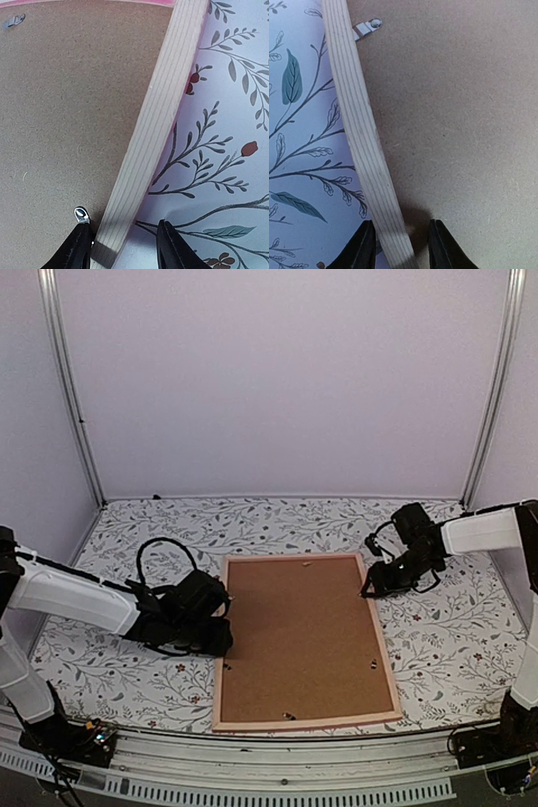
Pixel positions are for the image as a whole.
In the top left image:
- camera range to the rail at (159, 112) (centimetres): 9
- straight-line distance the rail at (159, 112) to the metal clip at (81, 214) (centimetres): 7
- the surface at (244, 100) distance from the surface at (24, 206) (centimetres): 15
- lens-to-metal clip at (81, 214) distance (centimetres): 10
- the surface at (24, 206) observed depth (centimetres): 11
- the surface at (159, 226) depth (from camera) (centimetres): 9
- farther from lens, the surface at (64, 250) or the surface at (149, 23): surface at (149, 23)
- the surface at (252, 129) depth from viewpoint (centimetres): 8
